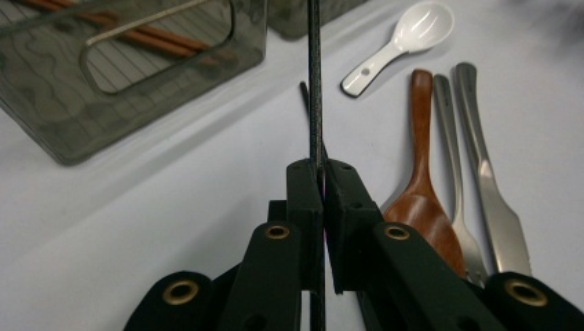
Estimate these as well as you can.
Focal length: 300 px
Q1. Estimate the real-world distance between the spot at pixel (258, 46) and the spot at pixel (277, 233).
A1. 6.7 inches

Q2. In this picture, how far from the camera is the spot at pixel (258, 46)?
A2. 8.2 inches

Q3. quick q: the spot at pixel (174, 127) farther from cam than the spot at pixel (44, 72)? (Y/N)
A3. Y

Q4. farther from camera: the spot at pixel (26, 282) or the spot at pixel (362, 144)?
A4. The spot at pixel (362, 144)

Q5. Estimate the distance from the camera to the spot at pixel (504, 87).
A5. 9.6 inches

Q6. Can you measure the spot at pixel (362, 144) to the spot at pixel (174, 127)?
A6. 4.7 inches

